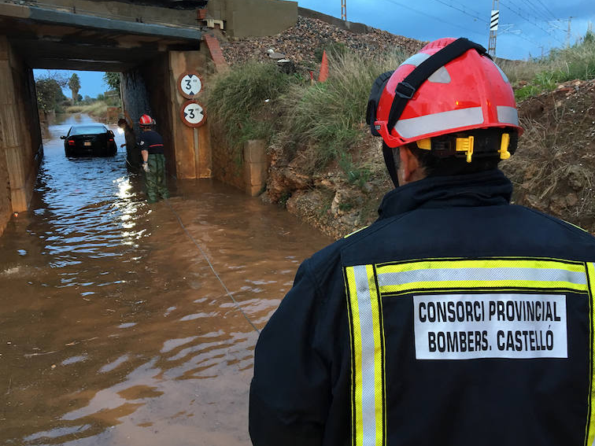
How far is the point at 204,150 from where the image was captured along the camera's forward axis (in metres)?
12.5

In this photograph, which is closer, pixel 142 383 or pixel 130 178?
pixel 142 383

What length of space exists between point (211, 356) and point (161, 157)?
6947 mm

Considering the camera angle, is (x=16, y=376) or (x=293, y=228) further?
(x=293, y=228)

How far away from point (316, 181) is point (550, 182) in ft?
12.2

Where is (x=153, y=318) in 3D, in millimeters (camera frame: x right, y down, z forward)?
(-1431, 951, 4688)

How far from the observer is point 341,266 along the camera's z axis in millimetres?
1117

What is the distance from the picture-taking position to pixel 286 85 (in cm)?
1030

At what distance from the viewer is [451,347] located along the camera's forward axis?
108 centimetres

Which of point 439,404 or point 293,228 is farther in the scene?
point 293,228

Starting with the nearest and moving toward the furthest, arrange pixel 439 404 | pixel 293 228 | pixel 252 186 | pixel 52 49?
pixel 439 404 < pixel 293 228 < pixel 252 186 < pixel 52 49

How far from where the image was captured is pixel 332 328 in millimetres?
1101

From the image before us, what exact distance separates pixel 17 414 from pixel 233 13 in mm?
12182

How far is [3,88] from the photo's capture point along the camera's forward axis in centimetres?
893

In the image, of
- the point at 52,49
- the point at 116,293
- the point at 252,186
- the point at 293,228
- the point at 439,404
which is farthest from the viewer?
the point at 52,49

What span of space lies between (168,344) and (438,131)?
3.59 metres

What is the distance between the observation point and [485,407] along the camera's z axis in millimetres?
1078

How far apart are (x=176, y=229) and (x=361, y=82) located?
3.96 meters

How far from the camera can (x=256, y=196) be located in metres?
9.91

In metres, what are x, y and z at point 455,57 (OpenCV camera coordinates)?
(0.40, -0.42, 1.24)

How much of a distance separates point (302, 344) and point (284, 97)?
348 inches

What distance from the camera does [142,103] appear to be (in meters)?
16.1

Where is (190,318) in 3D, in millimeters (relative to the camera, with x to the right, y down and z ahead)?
(-1058, 952, 4707)
